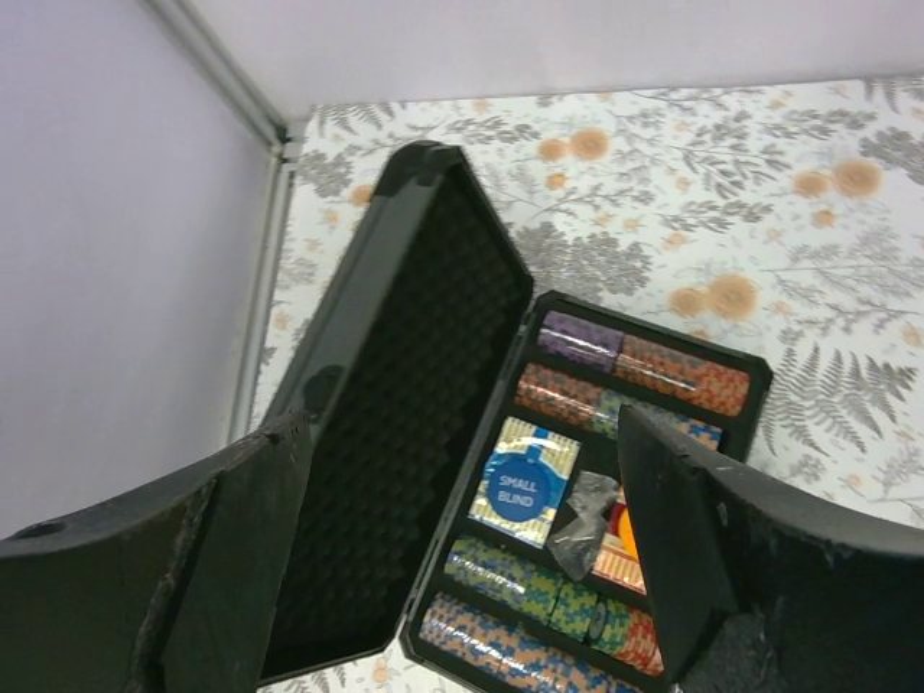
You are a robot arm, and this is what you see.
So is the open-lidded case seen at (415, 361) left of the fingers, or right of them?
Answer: Left.
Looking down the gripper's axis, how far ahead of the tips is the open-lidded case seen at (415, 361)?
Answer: 6.9in.
